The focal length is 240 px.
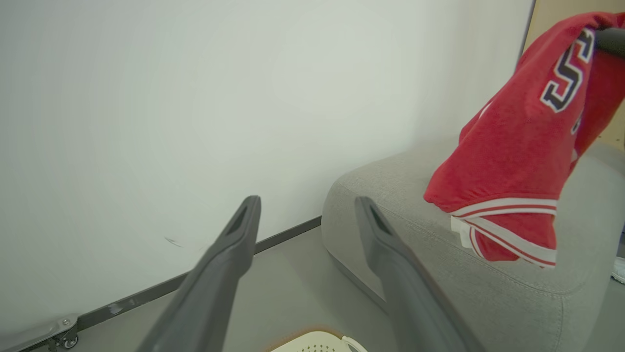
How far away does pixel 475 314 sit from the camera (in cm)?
39.2

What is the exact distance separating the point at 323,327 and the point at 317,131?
0.620m

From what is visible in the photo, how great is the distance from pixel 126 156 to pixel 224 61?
35.1cm

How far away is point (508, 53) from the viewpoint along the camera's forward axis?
5.026 feet

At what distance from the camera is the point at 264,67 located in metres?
0.706

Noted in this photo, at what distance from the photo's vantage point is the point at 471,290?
1.300 ft

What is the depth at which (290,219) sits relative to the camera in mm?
969

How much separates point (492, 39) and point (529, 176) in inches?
64.08

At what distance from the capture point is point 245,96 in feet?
2.311

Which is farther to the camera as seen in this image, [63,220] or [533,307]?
[63,220]

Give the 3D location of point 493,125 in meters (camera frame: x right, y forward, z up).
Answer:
(0.171, 0.220, 0.042)

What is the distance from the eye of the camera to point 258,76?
2.307 ft

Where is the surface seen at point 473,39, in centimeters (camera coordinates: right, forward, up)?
(87.4, 124.9, 70.8)

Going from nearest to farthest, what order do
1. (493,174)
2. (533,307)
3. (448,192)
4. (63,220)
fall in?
1. (493,174)
2. (448,192)
3. (533,307)
4. (63,220)

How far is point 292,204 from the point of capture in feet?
3.109

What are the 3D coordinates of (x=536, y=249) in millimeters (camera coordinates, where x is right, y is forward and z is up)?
(228, 232, -80)

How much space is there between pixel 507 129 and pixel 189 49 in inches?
26.35

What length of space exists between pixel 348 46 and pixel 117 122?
0.734m

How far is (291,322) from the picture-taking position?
2.173ft

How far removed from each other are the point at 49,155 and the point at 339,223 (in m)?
0.714

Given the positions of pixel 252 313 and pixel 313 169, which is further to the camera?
pixel 313 169

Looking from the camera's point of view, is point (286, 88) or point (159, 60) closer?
point (159, 60)

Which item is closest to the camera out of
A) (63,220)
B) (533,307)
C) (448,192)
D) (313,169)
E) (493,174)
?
(493,174)
